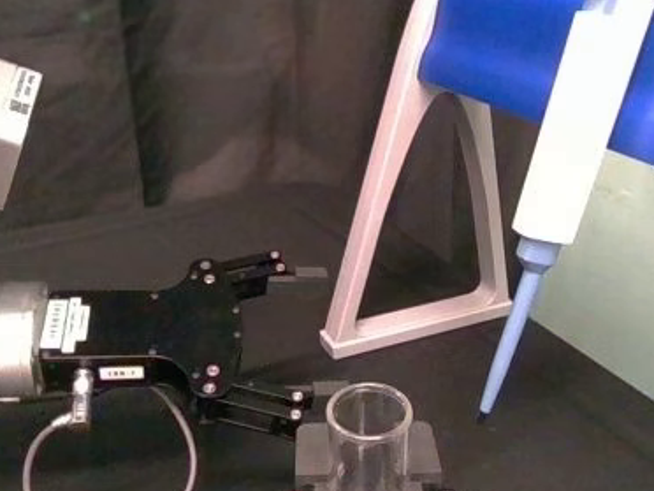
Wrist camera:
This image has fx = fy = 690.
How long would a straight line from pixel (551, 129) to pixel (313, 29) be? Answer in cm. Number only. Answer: 51.2
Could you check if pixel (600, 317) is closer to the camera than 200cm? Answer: Yes
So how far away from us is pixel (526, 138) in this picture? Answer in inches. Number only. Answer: 32.9
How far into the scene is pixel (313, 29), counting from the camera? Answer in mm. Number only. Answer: 772
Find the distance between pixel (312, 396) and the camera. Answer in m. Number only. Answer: 0.341
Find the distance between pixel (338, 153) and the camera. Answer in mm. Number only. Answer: 860
